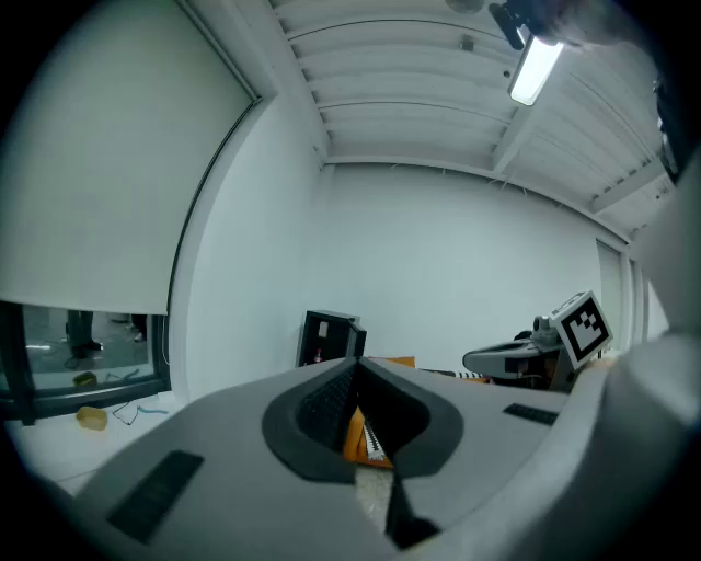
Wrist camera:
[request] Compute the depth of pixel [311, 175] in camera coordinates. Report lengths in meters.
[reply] 1.628m.
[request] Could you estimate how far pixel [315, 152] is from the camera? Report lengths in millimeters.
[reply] 1605mm.
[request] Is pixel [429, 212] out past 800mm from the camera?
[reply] Yes.
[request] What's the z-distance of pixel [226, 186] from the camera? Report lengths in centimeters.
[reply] 74.5cm.
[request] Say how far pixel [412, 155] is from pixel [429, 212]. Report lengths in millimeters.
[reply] 669mm.
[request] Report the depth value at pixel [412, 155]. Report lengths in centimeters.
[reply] 148.5cm.
